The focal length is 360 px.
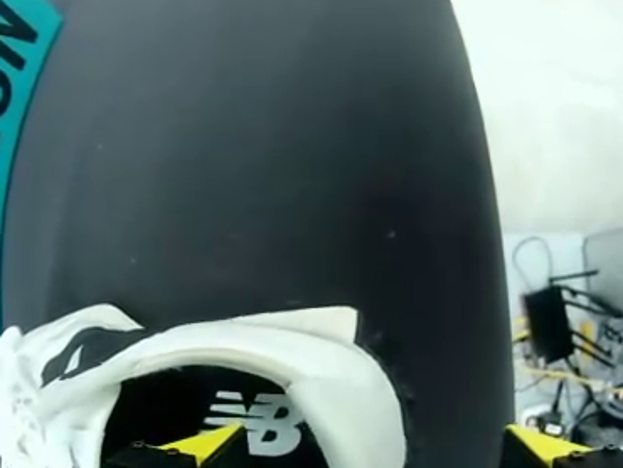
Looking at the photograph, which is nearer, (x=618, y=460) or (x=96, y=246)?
(x=618, y=460)

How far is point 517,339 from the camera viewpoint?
75.4cm

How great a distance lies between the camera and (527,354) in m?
0.74

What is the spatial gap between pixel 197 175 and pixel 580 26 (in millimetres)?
1751

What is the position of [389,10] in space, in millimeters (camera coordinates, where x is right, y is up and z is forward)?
(48, 169, 223)

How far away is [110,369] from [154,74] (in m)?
0.22

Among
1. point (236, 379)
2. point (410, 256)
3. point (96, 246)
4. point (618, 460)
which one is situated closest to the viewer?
point (618, 460)

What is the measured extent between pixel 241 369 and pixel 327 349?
0.097 feet

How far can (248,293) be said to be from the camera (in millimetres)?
194

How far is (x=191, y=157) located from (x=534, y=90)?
1248 millimetres

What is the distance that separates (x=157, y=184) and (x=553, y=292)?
35.87 inches

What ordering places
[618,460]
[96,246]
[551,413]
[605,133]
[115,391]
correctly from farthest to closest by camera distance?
1. [605,133]
2. [551,413]
3. [96,246]
4. [115,391]
5. [618,460]

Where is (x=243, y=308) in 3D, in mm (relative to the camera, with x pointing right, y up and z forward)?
(-39, -40, 192)

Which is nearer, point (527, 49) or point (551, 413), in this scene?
point (551, 413)

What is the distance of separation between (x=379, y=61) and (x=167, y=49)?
0.16m

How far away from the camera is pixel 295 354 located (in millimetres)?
108

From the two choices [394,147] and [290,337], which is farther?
[394,147]

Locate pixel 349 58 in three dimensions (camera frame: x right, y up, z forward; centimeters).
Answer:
(2.0, 11.8, 21.7)

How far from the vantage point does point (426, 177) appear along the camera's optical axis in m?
0.20

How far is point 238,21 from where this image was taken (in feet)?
0.77

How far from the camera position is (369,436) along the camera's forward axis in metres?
0.09

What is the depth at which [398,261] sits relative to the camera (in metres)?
0.19

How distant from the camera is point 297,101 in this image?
21.3cm
